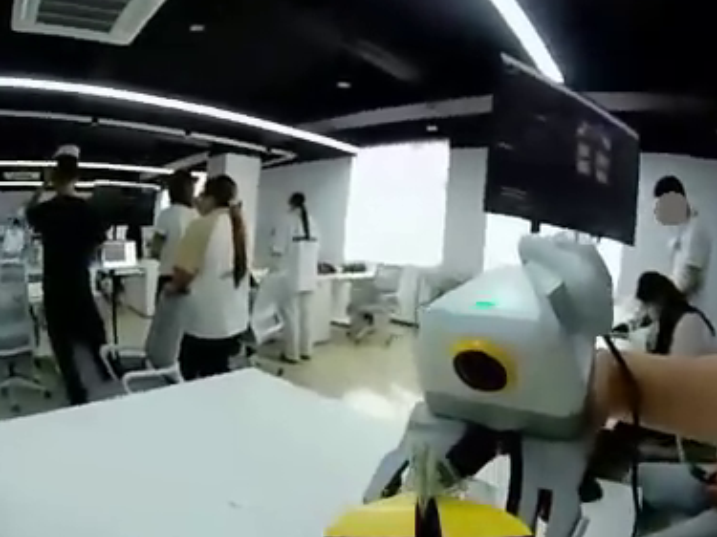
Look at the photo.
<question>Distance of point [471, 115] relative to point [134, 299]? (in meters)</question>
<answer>5.38 metres</answer>
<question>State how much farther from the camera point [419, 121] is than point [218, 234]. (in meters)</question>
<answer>2.79 metres</answer>
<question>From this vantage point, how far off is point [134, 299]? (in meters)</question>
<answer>5.63 metres</answer>
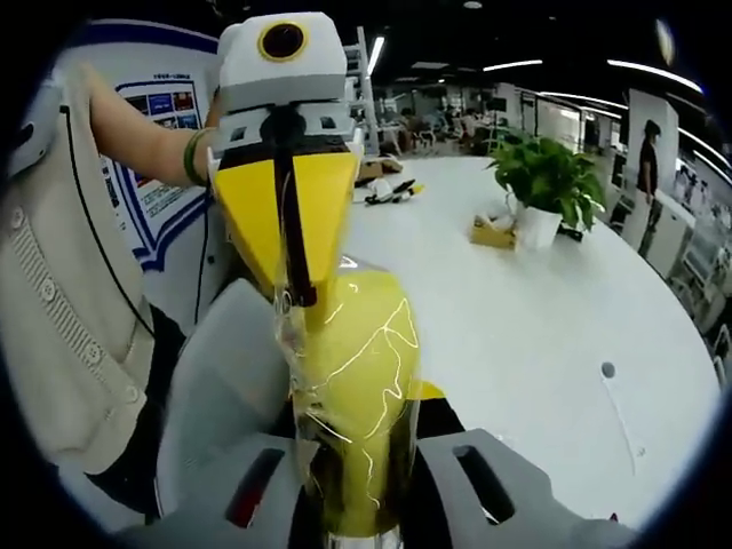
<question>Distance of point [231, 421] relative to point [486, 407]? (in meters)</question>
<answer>0.40 metres</answer>
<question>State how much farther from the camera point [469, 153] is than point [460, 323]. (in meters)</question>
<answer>4.56 metres</answer>
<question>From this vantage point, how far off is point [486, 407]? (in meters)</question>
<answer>0.30 metres</answer>
